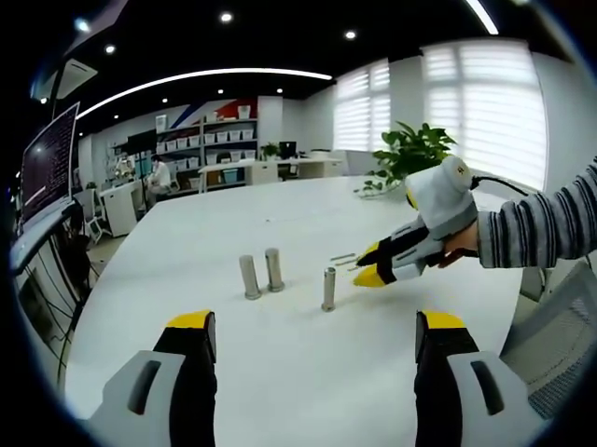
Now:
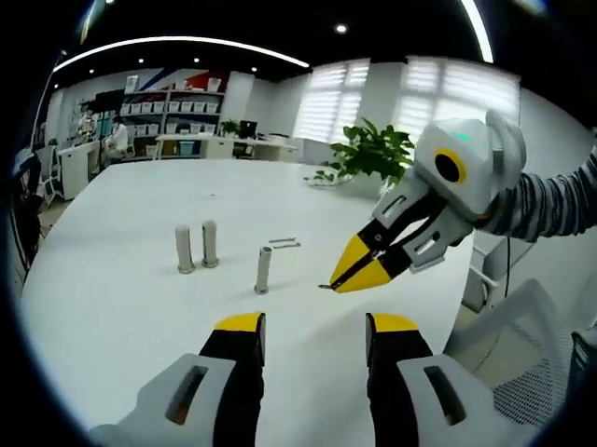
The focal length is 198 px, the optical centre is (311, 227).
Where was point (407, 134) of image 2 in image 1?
[443, 129]
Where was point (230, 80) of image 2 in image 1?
[259, 105]
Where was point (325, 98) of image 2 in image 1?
[355, 106]
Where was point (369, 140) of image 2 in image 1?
[409, 142]
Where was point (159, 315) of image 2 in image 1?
[229, 339]
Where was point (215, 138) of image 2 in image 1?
[258, 163]
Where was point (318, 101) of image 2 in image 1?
[349, 110]
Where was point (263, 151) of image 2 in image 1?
[307, 169]
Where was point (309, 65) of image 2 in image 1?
[331, 77]
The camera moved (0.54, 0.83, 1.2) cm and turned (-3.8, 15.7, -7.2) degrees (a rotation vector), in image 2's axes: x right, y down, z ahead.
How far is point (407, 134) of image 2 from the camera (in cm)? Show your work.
Same point in image 1: (443, 129)
Lens distortion: too large to triangulate
Depth by eye ≈ 71.9 cm
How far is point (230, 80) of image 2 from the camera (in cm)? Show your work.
Same point in image 1: (259, 105)
Lens distortion: too large to triangulate
Depth by eye ≈ 369.4 cm
